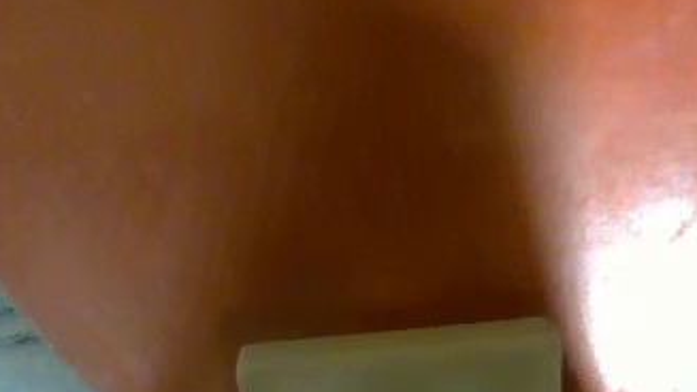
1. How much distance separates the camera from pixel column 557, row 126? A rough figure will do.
around 7 centimeters
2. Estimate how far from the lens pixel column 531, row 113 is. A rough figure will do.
around 7 centimeters
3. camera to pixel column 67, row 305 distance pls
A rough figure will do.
around 9 centimeters
